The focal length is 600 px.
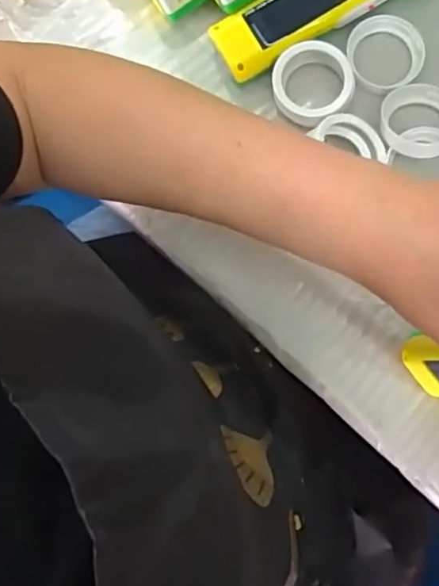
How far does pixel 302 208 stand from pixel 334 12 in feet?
0.61

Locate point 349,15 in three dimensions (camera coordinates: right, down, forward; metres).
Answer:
(0.087, -0.186, 0.380)

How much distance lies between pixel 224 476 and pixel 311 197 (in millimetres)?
129

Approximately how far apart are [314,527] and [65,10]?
443mm

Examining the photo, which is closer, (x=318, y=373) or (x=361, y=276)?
(x=361, y=276)

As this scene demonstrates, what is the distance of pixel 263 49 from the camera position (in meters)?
0.38

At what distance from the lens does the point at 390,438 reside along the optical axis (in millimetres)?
383

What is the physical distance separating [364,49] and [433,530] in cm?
81.5

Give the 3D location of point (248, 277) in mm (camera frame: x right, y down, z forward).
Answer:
(20, -11, 399)

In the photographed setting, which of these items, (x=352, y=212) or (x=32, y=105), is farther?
(x=32, y=105)

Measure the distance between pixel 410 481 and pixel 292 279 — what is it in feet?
0.48

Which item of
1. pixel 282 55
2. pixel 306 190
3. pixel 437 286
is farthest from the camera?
pixel 282 55

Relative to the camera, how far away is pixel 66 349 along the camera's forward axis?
215mm

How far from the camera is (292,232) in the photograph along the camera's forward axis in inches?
10.59

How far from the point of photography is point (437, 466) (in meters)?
0.38

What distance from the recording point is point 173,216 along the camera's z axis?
16.00 inches

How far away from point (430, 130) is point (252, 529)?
0.27 m

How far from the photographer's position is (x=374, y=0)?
376 mm

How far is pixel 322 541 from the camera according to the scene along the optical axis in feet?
1.69

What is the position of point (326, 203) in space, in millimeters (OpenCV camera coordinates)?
(47, -40, 260)

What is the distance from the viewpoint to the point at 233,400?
38.9 cm

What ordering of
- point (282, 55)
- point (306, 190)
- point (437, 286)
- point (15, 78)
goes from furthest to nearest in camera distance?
point (282, 55) → point (15, 78) → point (306, 190) → point (437, 286)

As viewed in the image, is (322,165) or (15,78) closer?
(322,165)
